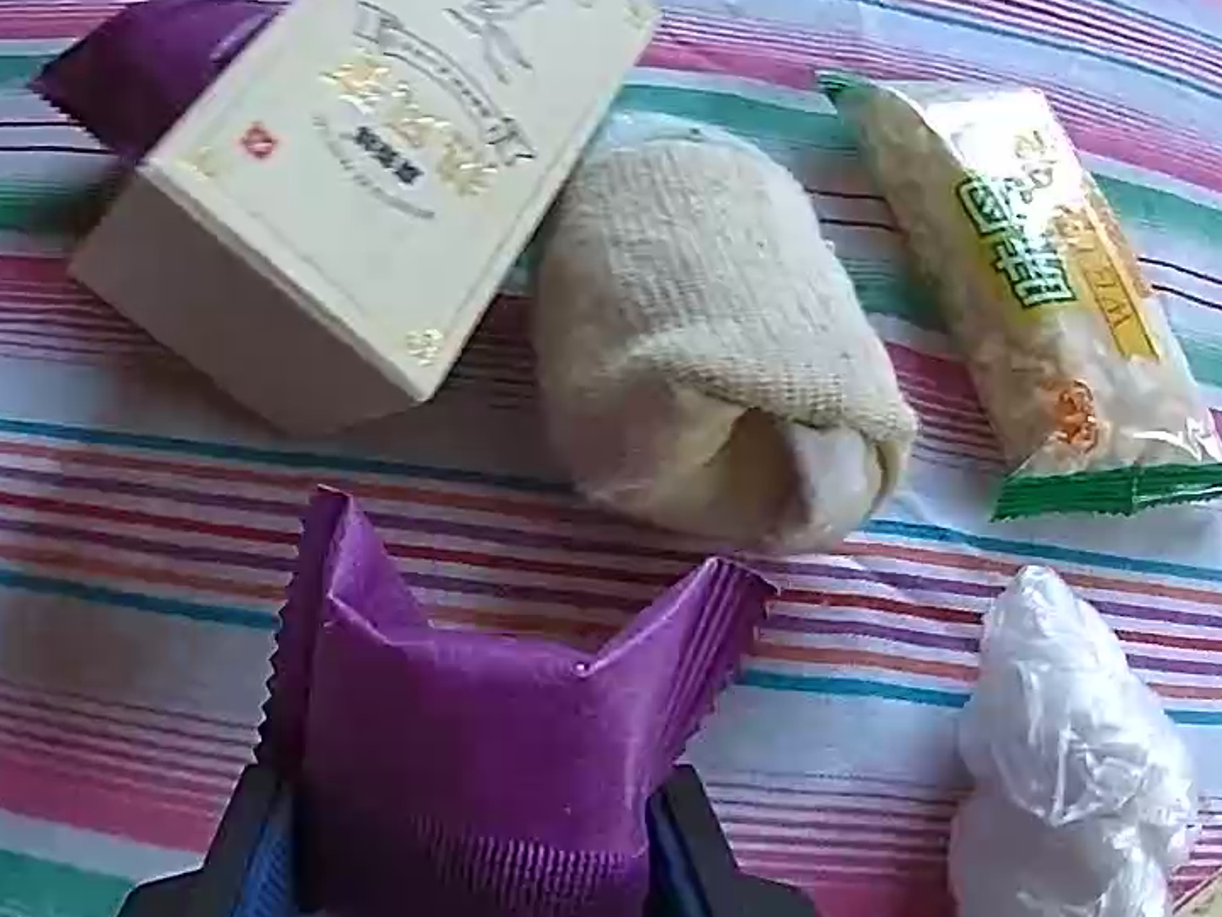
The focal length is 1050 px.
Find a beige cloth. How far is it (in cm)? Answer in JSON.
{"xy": [720, 391], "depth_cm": 14.4}
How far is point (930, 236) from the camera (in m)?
0.19
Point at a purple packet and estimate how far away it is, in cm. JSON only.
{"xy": [474, 781], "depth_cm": 10.7}
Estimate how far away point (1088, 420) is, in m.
0.17
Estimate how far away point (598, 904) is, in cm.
10.5
